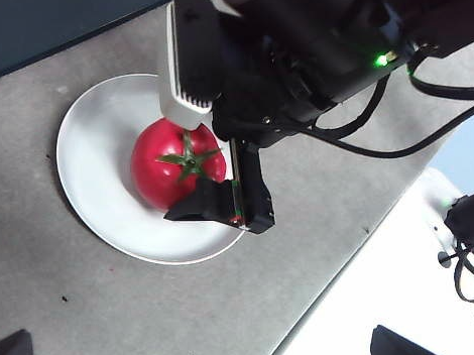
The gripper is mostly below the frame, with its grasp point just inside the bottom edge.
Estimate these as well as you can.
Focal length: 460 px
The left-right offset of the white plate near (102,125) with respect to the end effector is 9.2 cm to the left.
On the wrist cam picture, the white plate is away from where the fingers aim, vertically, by 1.4 cm up.
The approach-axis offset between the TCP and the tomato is 25.9 cm.
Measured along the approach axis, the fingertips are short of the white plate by 31.7 cm.
